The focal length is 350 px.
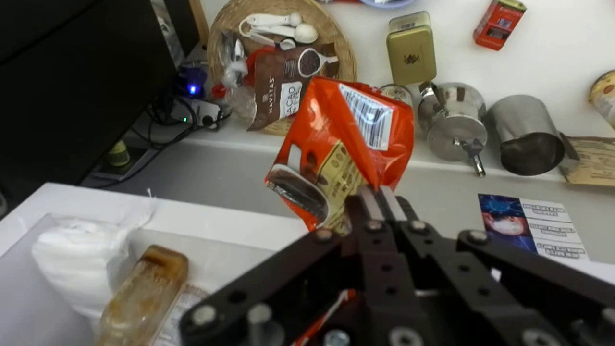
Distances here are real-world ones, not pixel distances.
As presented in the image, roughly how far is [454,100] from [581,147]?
0.26 meters

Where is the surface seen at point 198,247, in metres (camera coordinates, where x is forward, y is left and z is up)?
(0.316, 0.099, -0.066)

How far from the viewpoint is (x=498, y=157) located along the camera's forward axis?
641 millimetres

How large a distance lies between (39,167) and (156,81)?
23.9 centimetres

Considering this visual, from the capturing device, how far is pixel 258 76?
0.56 m

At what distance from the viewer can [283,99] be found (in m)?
0.63

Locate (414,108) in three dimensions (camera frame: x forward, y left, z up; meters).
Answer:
(0.658, -0.197, 0.123)

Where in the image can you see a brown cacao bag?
(278, 86)

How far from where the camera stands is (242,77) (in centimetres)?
65.1

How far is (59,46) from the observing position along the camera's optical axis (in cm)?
38.2

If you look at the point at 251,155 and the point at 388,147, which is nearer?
the point at 388,147

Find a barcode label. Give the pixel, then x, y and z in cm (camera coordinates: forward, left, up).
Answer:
(369, 116), at (17.6, -3.0, 2.9)

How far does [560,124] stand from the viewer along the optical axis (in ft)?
2.17

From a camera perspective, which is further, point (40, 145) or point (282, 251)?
point (40, 145)

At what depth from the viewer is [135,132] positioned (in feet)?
2.50

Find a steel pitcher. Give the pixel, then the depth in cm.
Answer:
(521,125), 58.3 cm

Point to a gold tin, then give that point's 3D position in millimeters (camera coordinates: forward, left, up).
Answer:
[410,55], at (558, -161, 189)

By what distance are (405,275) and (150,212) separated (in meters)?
0.29

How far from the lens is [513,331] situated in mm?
74

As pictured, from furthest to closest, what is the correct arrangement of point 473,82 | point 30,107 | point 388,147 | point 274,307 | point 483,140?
point 473,82, point 483,140, point 30,107, point 388,147, point 274,307

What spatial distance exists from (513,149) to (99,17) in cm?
63.3
